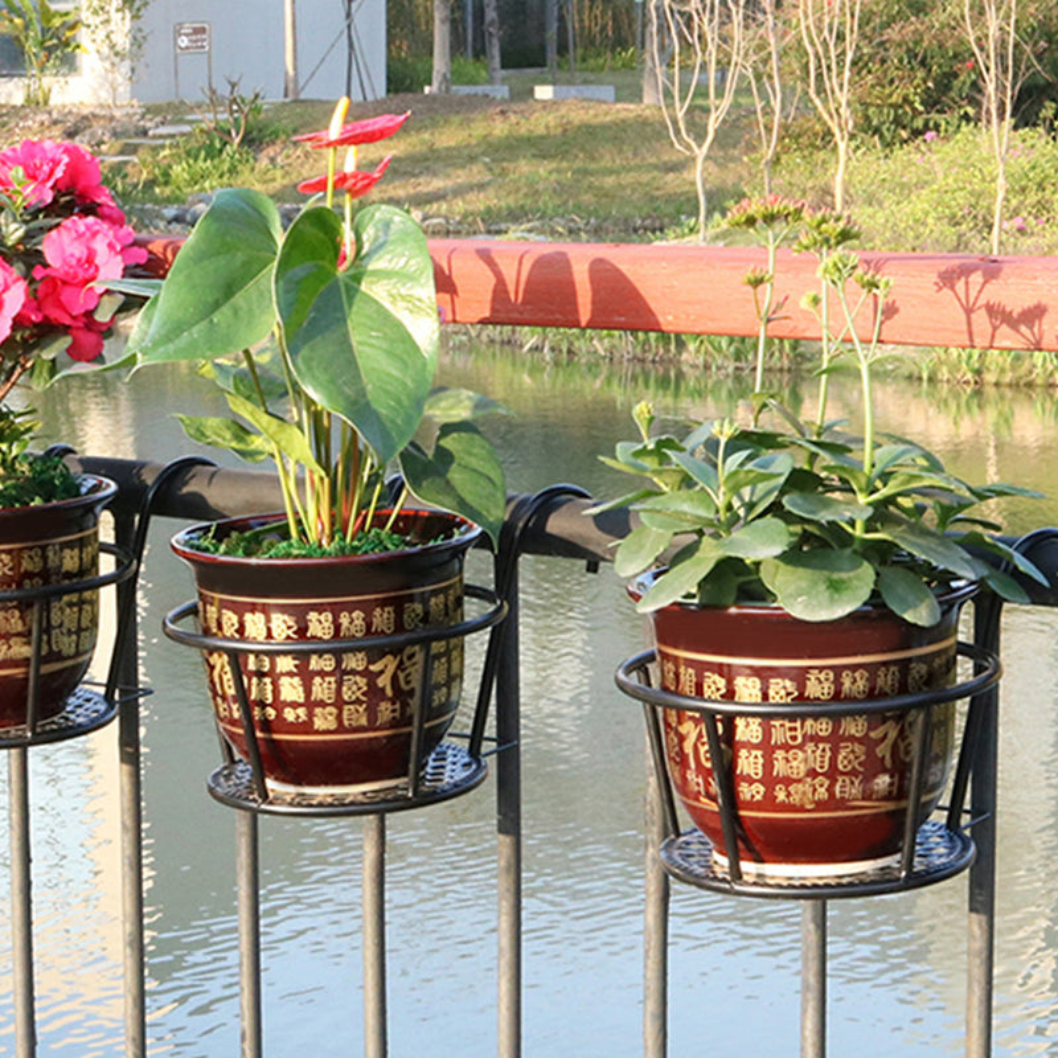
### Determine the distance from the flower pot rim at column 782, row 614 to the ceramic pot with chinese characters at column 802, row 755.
Approximately 0.08 m

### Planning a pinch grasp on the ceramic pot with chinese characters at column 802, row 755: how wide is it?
Approximately 0.21 m

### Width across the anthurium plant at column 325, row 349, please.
Approximately 0.23 m

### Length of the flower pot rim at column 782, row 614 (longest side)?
Approximately 0.20 m

